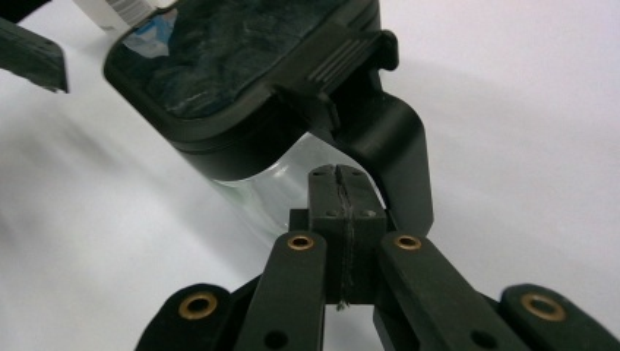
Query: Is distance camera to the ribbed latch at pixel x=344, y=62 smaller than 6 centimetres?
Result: No
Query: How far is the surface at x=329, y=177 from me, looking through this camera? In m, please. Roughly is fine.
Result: Depth: 0.10 metres.
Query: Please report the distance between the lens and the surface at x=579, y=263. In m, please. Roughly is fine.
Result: Close to 0.11 metres.
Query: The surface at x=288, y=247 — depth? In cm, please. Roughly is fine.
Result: 7 centimetres from the camera.
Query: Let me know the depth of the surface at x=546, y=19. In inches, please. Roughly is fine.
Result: The camera is 7 inches from the surface at x=546, y=19.
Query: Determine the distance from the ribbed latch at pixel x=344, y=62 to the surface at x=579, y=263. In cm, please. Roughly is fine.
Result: It's about 11 centimetres.
